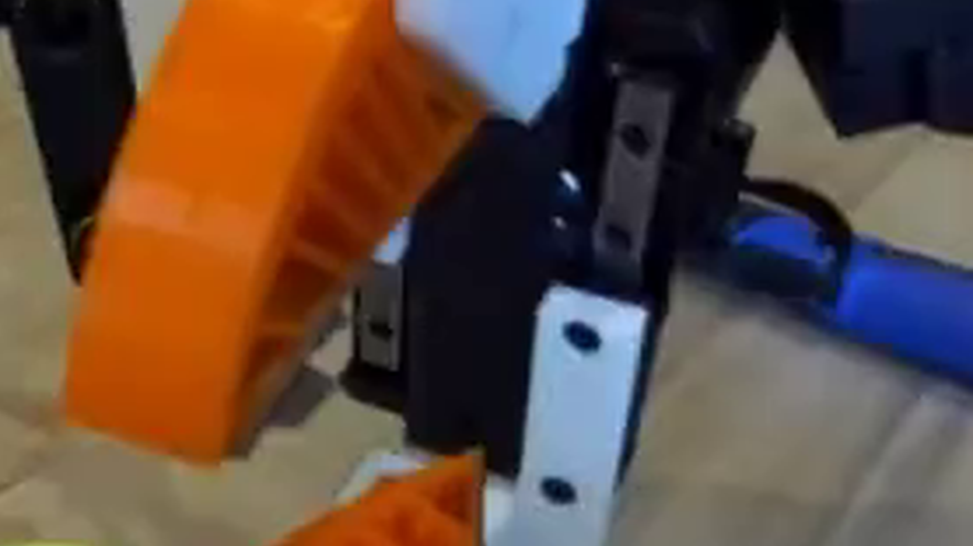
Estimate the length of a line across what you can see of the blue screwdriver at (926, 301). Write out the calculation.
Physical size ≈ 4.3 cm
Edge pixels: (906, 358), (940, 263)
Size in pixels = √((940 - 906)² + (358 - 263)²) = 101 px
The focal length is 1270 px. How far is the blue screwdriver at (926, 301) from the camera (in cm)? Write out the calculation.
Distance = focal length × physical size / size in pixels = 1270 × 4.3 / 101 = 54.1 cm
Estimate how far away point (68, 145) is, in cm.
30.7
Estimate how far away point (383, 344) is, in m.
0.268
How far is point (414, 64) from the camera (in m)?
0.150
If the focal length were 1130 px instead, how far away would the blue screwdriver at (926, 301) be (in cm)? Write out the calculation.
Distance = focal length × physical size / size in pixels = 1130 × 4.3 / 101 = 48.1 cm
